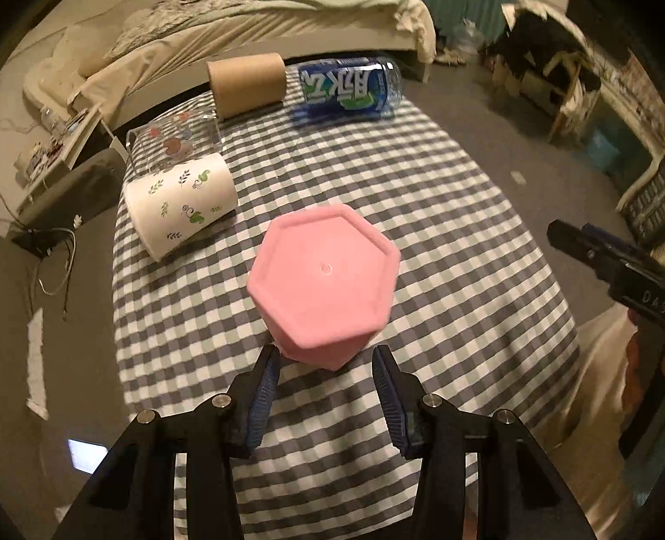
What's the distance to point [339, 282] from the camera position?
7.9 centimetres.
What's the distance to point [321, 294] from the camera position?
7.7 centimetres.
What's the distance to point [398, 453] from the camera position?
13.2 centimetres.
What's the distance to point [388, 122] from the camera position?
26.3 centimetres.
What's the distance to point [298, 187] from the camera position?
22.1 centimetres.
